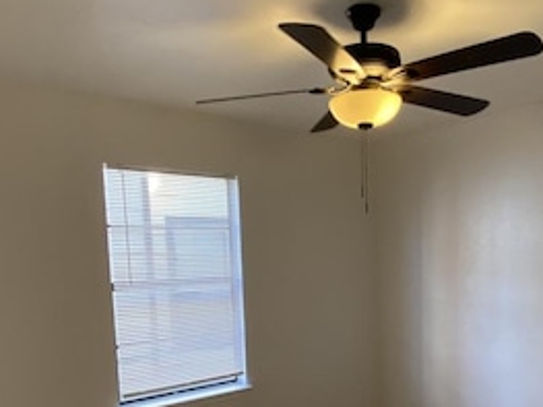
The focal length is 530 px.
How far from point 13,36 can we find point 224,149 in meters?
1.52

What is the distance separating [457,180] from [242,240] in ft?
5.39

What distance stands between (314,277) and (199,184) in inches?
45.1

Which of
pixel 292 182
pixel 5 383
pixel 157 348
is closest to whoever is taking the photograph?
pixel 5 383

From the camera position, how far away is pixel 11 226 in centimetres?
310

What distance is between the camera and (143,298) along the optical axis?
11.5 ft

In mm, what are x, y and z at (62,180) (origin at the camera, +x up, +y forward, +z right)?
(85, 3273, -1158)

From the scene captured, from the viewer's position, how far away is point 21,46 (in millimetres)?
2706

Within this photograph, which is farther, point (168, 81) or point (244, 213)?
point (244, 213)

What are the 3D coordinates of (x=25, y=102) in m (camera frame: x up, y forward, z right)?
(0.50, 3.24, -1.30)

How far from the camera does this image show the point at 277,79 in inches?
122

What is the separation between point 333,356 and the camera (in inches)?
167

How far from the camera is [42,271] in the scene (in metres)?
3.15

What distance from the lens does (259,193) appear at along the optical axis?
13.1 feet

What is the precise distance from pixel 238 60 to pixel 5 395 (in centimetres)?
218

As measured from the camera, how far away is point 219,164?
3.83 metres

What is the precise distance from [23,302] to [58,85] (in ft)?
3.98

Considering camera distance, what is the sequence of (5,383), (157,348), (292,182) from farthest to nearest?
(292,182)
(157,348)
(5,383)

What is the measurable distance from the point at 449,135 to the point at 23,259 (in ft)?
9.69

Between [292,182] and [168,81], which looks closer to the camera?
[168,81]

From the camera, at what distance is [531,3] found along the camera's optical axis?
7.06 feet

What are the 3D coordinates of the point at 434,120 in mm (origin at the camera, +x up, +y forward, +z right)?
(567, 3984, 1214)
